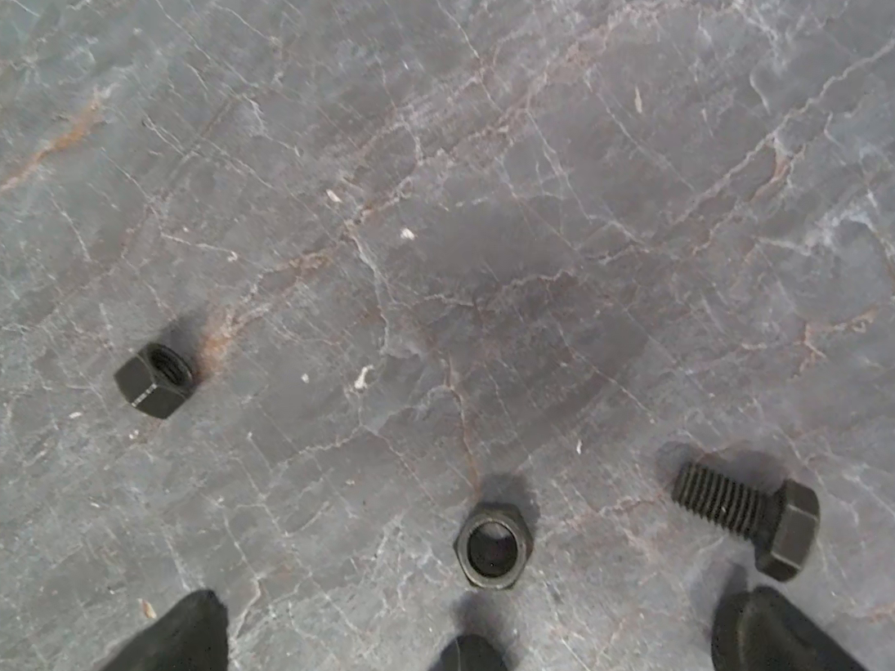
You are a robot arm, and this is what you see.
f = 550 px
Reading the image from its top edge downward, does the black nut located at (157, 375) come after the smaller silver nut located at (494, 535)? -> no
In image pixel coordinates, with x growing rightward, does the smaller silver nut located at (494, 535) have a smaller x value than the black nut located at (157, 375)? -> no
Suppose an object were set at the exact midpoint of the smaller silver nut located at (494, 535) and the black nut located at (157, 375). Would it show up right of the smaller silver nut located at (494, 535) in the image? -> no
Looking from the bottom of the picture upward, is the smaller silver nut located at (494, 535) seen earlier than the black nut located at (157, 375)? -> yes
